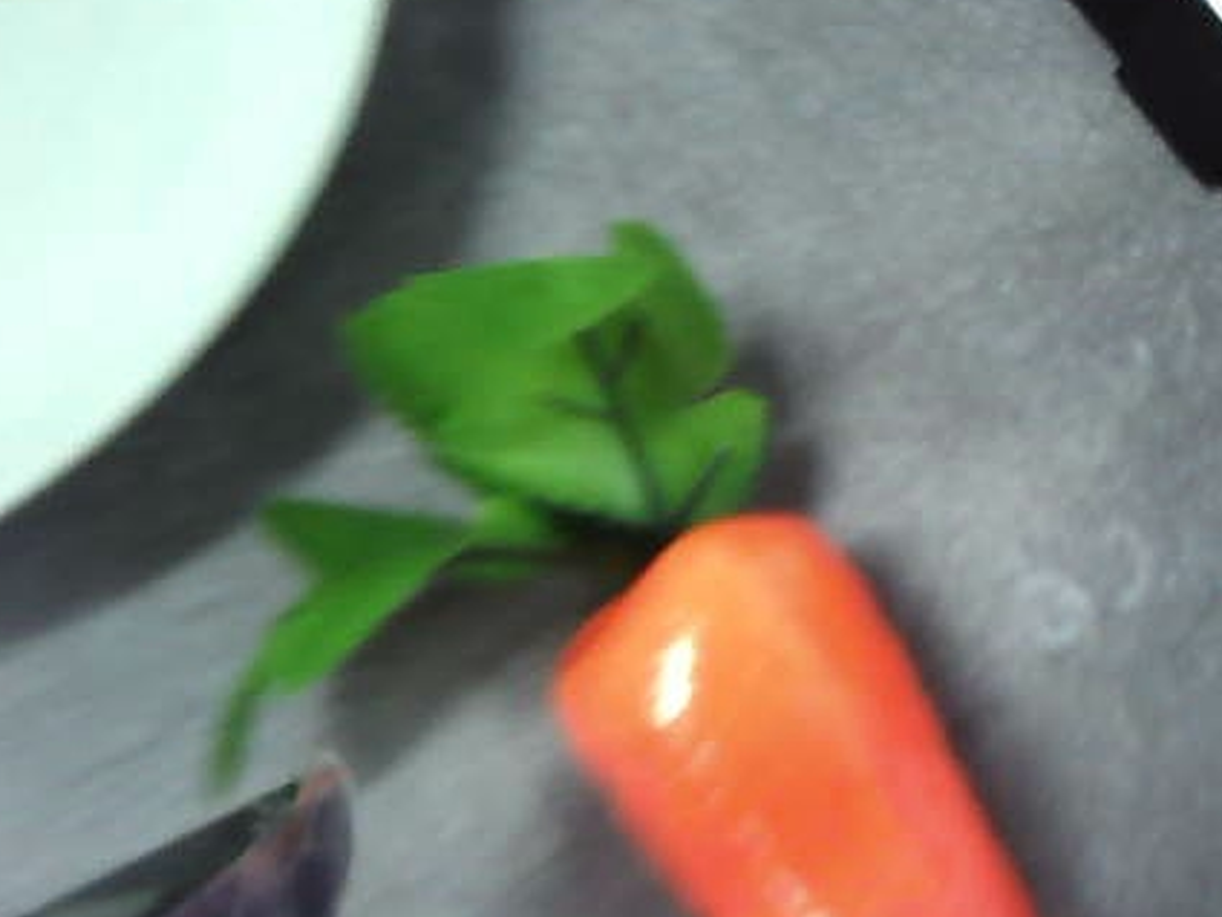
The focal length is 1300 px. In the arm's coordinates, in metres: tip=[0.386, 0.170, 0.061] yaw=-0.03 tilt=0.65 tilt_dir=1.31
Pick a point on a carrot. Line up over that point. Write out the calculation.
Carrot: pixel (828, 875)
Where the gripper would land: (789, 809)
Gap right in the picture ≈ 0.004 m
Gap up in the picture ≈ -0.007 m
Picture right, in the arm's axes = (cos(yaw), sin(yaw)) = (cos(-0.03), sin(-0.03)) = (1.000, -0.030)
Picture up, in the arm's axes = (-sin(yaw), cos(yaw)) = (0.030, 1.000)
Move = gap right × picture right + gap up × picture up = 0.004 × (1.000, -0.030) + (-0.007) × (0.030, 1.000) = (0.004, -0.007) m
Goal = tip + move = (0.386, 0.170) + (0.004, -0.007) = (0.390, 0.163) m
Distance to move = √(0.004² + (-0.007)²) = 0.008 m
Already lined up (within 0.02 m)? 0.008 < 0.02, so yes
